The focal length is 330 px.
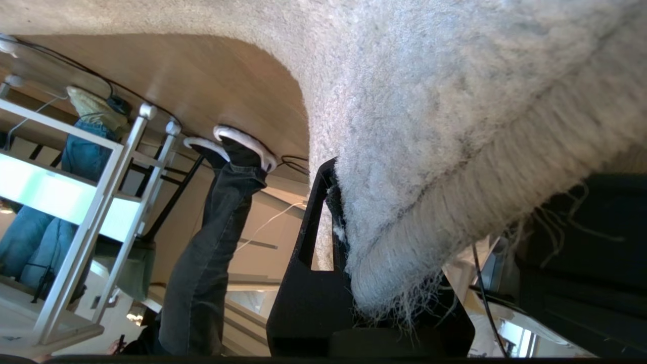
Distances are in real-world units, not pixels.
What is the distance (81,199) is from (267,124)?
0.67m

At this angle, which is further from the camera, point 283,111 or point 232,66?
point 283,111

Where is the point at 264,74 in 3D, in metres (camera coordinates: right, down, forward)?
(-0.093, -0.183, 0.529)

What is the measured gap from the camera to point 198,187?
5.743 feet

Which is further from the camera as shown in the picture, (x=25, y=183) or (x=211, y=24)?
(x=25, y=183)

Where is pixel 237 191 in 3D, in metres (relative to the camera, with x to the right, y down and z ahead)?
(-0.275, 0.015, 1.079)

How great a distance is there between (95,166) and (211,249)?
584 mm

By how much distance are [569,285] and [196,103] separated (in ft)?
2.67

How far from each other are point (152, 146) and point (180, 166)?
353 millimetres

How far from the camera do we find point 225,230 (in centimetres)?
104.6

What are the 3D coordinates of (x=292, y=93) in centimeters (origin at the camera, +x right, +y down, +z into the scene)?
(-5.2, -16.5, 57.6)

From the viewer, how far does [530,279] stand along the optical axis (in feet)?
1.44

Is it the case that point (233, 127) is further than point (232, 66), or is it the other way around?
point (233, 127)

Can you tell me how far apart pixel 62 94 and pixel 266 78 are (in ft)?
4.13

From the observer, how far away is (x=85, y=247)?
0.92m

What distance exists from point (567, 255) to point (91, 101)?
1.38 meters

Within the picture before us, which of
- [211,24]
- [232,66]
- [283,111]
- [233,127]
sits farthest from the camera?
[233,127]

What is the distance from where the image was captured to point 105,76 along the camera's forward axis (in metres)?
0.85

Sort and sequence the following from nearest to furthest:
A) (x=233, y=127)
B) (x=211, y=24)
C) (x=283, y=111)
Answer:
(x=211, y=24), (x=283, y=111), (x=233, y=127)

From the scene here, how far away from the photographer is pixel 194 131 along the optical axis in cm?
118.8

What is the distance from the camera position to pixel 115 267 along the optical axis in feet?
3.58

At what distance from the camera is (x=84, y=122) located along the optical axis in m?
1.19

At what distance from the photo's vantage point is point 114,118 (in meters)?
1.20
